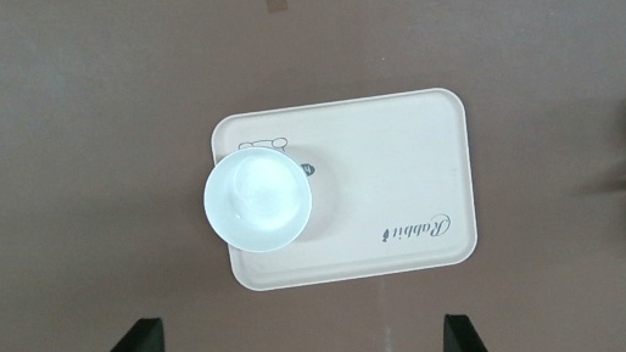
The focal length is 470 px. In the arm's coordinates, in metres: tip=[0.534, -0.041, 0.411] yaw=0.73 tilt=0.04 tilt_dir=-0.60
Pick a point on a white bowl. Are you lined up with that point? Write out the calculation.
White bowl: at (257, 190)
Going straight down, the gripper lands at: (324, 154)
Gap right in the picture: about -0.081 m
Gap up in the picture: about -0.039 m
Picture right, in the arm's axes = (cos(yaw), sin(yaw)) = (cos(0.73), sin(0.73)) = (0.745, 0.667)
Picture up, in the arm's axes = (-sin(yaw), cos(yaw)) = (-0.667, 0.745)
Move = gap right * picture right + gap up * picture up = -0.081 * (0.745, 0.667) + (-0.039) * (-0.667, 0.745) = (-0.034, -0.083) m
Target = tip + move = (0.534, -0.041) + (-0.034, -0.083) = (0.500, -0.124) m
Distance to move = sqrt((-0.034)^2 + (-0.083)^2) = 0.090 m
Lined up (within 0.02 m)? 0.090 >= 0.02, so no
